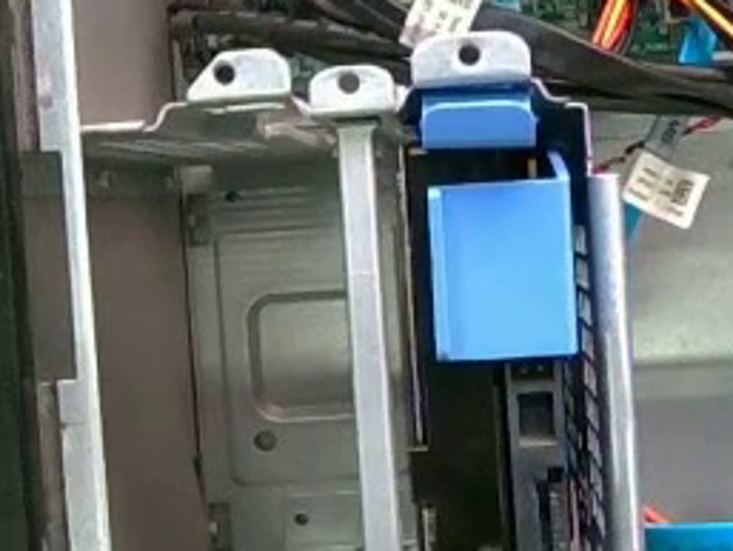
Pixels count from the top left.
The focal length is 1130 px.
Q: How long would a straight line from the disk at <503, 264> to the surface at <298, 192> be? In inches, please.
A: 6.5 inches
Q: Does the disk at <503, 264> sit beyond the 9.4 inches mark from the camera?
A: No
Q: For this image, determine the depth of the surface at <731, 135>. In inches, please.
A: 12.5 inches
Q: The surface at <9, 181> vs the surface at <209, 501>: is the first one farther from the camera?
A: No
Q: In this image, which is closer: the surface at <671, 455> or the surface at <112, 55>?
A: The surface at <112, 55>
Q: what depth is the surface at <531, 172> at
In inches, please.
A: 6.8 inches
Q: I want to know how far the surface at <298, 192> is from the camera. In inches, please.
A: 12.8 inches
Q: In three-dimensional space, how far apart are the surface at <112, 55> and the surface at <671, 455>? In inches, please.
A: 7.5 inches
